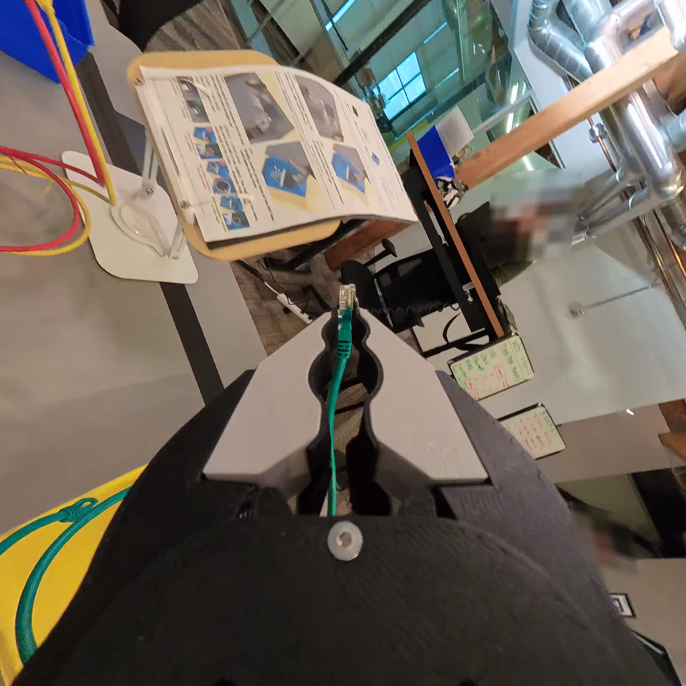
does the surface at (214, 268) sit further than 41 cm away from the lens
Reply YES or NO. YES.
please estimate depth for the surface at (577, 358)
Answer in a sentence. The camera is 373.3 cm from the surface at (577, 358).
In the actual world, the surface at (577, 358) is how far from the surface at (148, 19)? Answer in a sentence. It's about 477.8 cm.
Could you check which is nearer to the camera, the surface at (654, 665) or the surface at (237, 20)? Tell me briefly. Looks like the surface at (654, 665).
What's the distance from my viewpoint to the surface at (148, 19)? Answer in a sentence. It's about 91.7 cm away.
